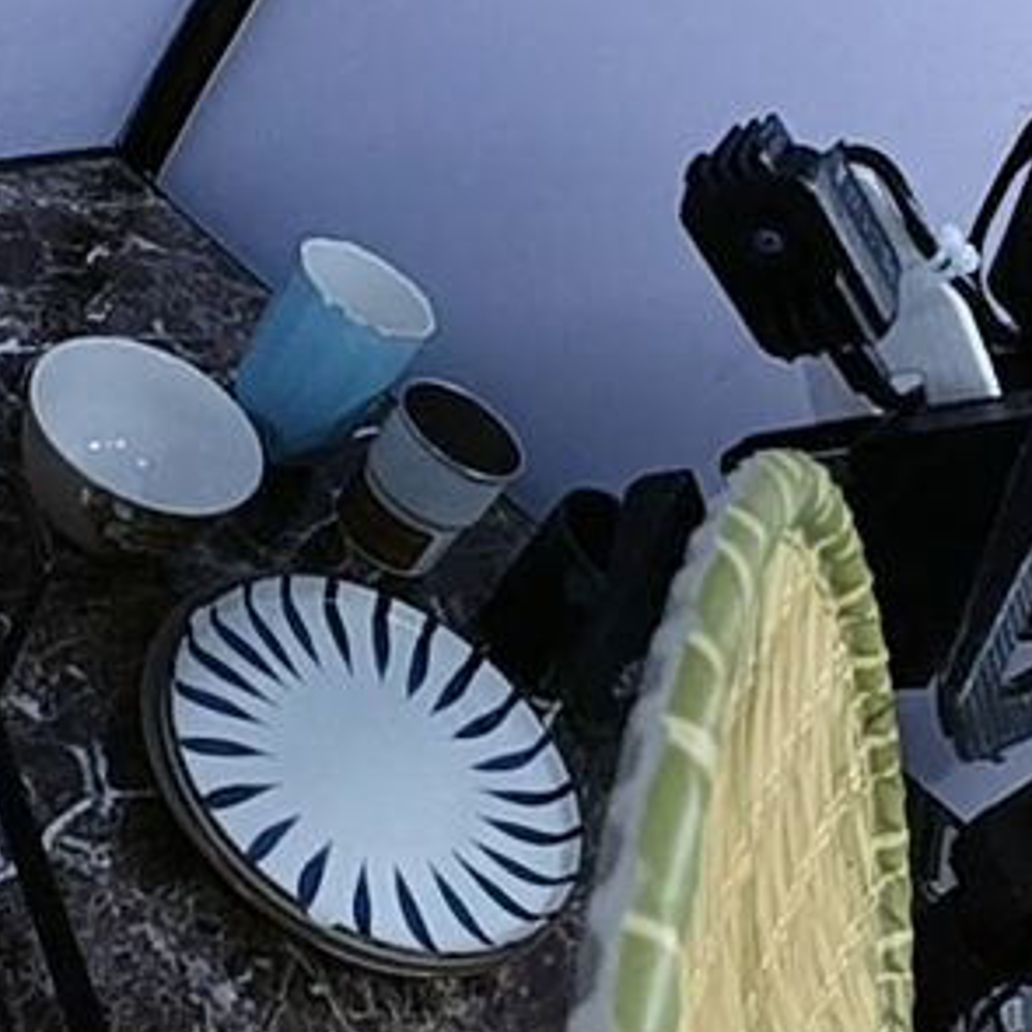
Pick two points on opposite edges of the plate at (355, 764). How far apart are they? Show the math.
Physical size ≈ 20.4 cm
Opposite edges: (171, 619), (551, 922)
Size in the image = √((551 - 171)² + (922 - 619)²) = 486 px
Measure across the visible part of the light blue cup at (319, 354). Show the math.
Physical size ≈ 7.6 cm
Opposite edges: (263, 317), (382, 397)
Size in the image = √((382 - 263)² + (397 - 317)²) = 143 px
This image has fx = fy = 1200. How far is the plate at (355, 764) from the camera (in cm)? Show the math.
Depth = focal length · physical size / size in the image = 1200 · 20.4 / 486 = 50.4 cm
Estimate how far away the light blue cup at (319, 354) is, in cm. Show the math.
Depth = focal length · physical size / size in the image = 1200 · 7.6 / 143 = 63.8 cm
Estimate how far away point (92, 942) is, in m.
0.381
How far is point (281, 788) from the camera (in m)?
0.461
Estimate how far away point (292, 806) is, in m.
0.460
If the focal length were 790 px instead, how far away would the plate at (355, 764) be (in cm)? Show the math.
Depth = focal length · physical size / size in the image = 790 · 20.4 / 486 = 33.2 cm
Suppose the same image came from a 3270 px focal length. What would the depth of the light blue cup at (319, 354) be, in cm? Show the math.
Depth = focal length · physical size / size in the image = 3270 · 7.6 / 143 = 173.8 cm
